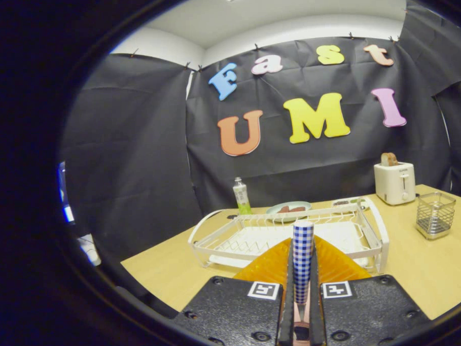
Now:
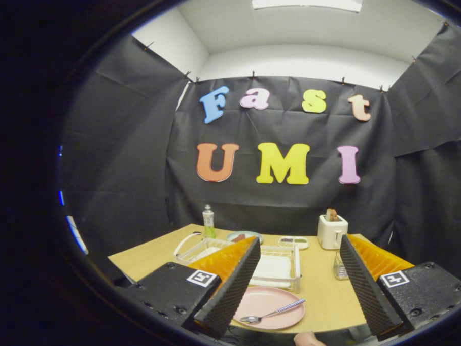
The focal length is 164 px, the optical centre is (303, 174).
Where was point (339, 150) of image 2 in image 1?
[374, 94]
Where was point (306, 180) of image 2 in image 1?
[347, 130]
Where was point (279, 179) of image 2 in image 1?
[316, 135]
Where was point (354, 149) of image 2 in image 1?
[389, 91]
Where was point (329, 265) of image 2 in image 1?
[409, 222]
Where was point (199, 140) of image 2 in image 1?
[218, 118]
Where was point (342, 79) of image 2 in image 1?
[349, 34]
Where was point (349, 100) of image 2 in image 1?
[365, 50]
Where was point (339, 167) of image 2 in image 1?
[379, 110]
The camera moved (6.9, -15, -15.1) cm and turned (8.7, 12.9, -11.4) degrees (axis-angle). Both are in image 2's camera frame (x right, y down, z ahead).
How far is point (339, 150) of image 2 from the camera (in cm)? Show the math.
Match in image 1: (374, 94)
Lens distortion: too large to triangulate
Depth by eye: about 114.9 cm
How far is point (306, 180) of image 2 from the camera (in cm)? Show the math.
Match in image 1: (347, 130)
Lens distortion: too large to triangulate
Depth by eye: about 110.3 cm
